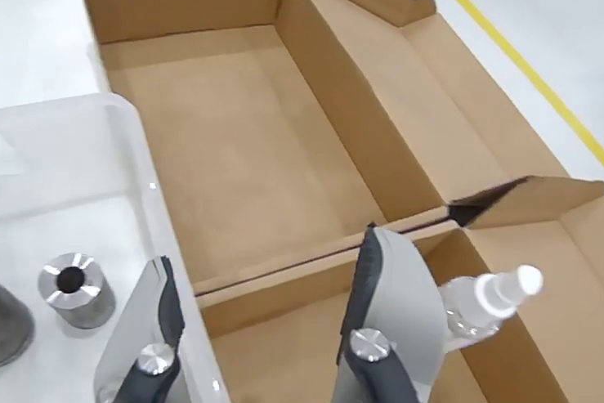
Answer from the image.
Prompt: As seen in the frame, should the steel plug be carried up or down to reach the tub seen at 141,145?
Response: up

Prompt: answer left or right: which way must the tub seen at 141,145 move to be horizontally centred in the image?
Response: right

